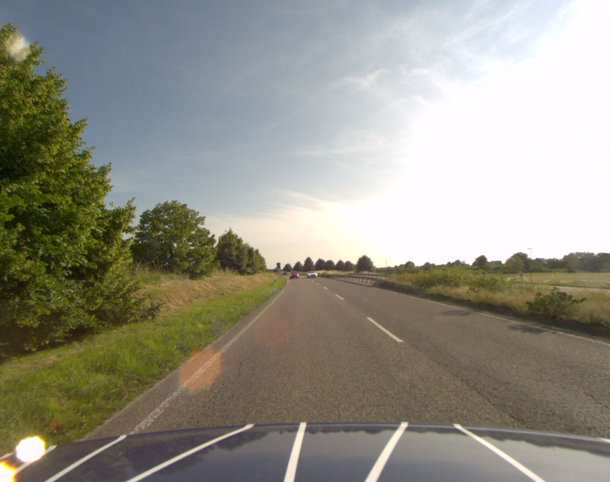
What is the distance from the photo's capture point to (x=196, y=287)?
16.7 metres

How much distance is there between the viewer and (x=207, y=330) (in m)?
7.70

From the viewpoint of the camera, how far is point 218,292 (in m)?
17.8

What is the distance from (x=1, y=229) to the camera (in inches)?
204

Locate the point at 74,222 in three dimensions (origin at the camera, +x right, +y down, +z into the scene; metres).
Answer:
(-5.14, -0.40, 6.76)

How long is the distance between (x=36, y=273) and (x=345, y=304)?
11.2 m

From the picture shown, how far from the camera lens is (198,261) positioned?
22238mm

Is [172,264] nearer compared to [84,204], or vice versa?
[84,204]

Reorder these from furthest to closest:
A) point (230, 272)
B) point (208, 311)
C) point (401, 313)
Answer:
1. point (230, 272)
2. point (208, 311)
3. point (401, 313)

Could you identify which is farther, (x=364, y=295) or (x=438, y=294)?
(x=364, y=295)

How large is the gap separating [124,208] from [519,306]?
41.2 feet

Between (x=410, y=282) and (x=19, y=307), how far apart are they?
19.8 meters

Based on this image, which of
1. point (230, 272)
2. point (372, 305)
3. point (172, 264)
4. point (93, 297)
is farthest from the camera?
point (230, 272)

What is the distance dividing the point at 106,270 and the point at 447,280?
15068 mm

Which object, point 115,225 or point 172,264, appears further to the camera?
point 172,264

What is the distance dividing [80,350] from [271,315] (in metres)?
5.91

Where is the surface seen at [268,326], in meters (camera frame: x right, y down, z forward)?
(-1.13, 2.64, 9.03)

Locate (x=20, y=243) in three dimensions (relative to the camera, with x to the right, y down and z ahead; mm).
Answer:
(-6277, 77, 6628)

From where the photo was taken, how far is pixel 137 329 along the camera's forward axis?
29.2 feet

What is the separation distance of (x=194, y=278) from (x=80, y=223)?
1376 cm

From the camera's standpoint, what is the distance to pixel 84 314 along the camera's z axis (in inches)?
309

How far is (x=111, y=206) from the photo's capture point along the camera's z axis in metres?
10.2

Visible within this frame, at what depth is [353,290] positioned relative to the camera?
2340 cm
